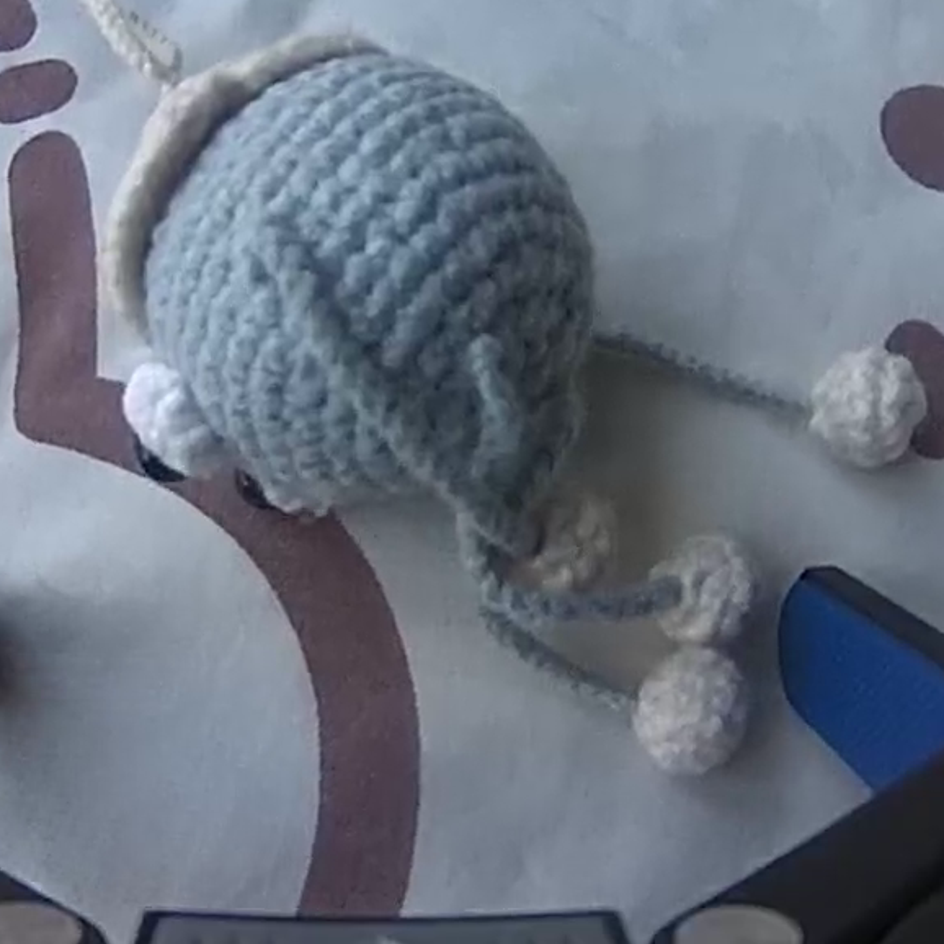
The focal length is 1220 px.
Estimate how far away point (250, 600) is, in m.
0.15
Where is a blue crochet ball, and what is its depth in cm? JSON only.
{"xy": [366, 265], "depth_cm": 11.8}
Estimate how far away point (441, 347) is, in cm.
12.0
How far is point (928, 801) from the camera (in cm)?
7.2
